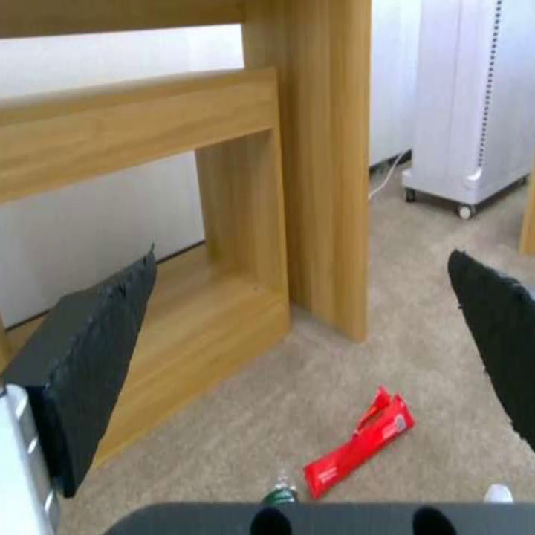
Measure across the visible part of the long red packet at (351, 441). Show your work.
Physical size ≈ 21.4 cm
Opposite edges: (305, 477), (404, 401)
Apparent size = sqrt((404 - 305)^2 + (477 - 401)^2) = 125 px
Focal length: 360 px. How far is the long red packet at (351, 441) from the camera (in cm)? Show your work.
Distance from the camera = focal length * physical size / apparent size = 360 * 21.4 / 125 = 61.6 cm
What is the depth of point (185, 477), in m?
0.624
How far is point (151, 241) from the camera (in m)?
1.164
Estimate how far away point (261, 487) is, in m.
0.598
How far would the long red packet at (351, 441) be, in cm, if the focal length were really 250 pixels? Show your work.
Distance from the camera = focal length * physical size / apparent size = 250 * 21.4 / 125 = 42.8 cm
